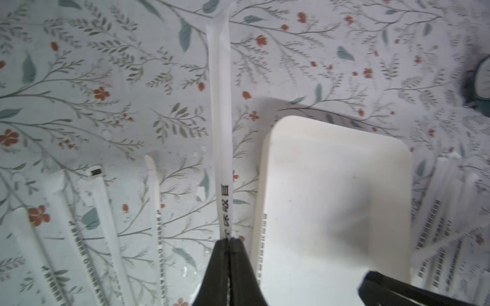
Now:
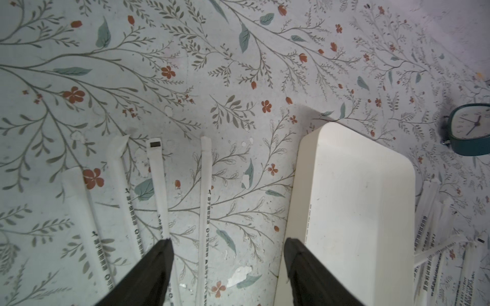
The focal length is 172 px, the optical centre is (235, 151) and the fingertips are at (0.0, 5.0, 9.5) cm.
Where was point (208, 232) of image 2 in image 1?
[161, 252]
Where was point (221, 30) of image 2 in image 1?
[156, 32]
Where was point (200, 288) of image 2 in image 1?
out of view
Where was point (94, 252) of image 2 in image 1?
[46, 285]
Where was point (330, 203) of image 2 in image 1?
[304, 203]
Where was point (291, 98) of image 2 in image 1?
[249, 91]
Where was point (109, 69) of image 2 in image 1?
[39, 104]
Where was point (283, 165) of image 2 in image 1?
[245, 169]
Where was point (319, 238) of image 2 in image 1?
[293, 242]
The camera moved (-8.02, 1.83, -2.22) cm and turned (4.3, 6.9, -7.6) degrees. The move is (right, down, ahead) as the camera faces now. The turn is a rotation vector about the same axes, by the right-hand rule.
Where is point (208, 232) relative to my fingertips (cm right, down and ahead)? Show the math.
Match in image 1: (161, 252)
Lens distortion: small
With the camera's turn undone = (161, 252) rotated by (-4.3, -6.9, 7.6) degrees = (115, 264)
Disparity in x = 115 − 208 = -93 px
Pixels from centre = 115 − 235 = -120 px
Depth = (focal length × move right − pixels from centre × move ahead) / disparity = (172 × (-8.02) − (-120) × (-2.22)) / (-93) = (-1379.44 − 266.4) / (-93) = -1645.84 / (-93) = 17.7 cm
Right of the camera ≈ -2.7 cm
Down from the camera ≈ 7.8 cm
From the fingertips = (right, down, depth) − fingertips = (-2.7, 7.8, 17.7) − (0.0, 5.0, 9.5) = (-2.7, 2.8, 8.2) cm
Between the fingers? no
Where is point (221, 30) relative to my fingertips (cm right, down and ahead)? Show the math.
Match in image 1: (156, 32)
Lens distortion: small
With the camera's turn undone = (156, 32) rotated by (-4.3, -6.9, 7.6) degrees = (151, 33)
Disparity in x = 151 − 221 = -70 px
Pixels from centre = 151 − 235 = -84 px
Depth = (focal length × move right − pixels from centre × move ahead) / disparity = (172 × (-8.02) − (-84) × (-2.22)) / (-70) = (-1379.44 − 186.48) / (-70) = -1565.92 / (-70) = 22.4 cm
Right of the camera ≈ -1.8 cm
Down from the camera ≈ -14.8 cm
From the fingertips = (right, down, depth) − fingertips = (-1.8, -14.8, 22.4) − (0.0, 5.0, 9.5) = (-1.8, -19.8, 12.9) cm
Between the fingers? no
